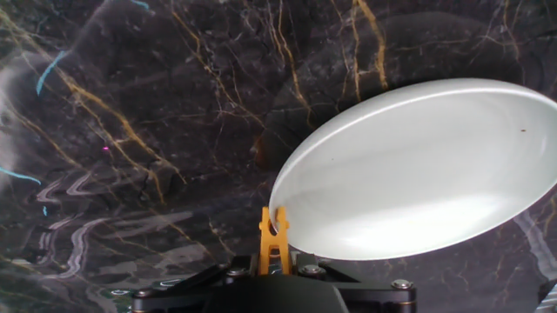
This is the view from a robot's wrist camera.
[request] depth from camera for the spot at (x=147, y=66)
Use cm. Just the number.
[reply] 19.5
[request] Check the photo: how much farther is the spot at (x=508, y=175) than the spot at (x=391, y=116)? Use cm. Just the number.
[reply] 4.3
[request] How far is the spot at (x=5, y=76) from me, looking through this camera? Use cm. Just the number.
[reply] 19.1
